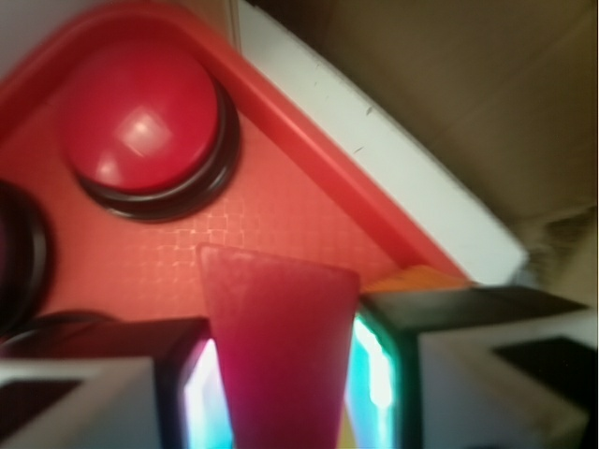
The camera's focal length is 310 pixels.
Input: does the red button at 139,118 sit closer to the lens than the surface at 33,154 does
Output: yes
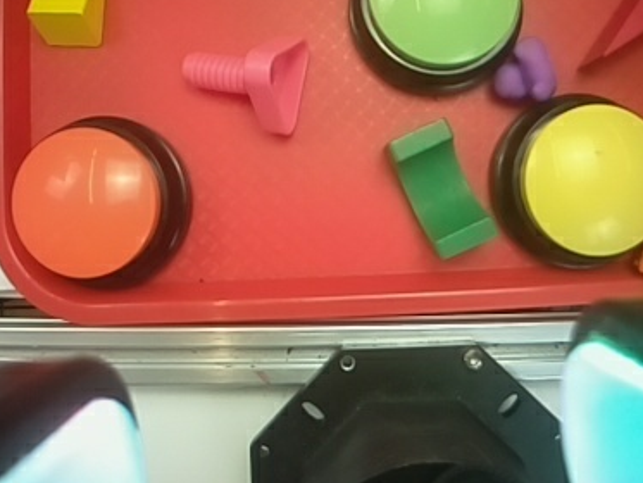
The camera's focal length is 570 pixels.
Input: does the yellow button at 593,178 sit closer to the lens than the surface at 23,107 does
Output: yes
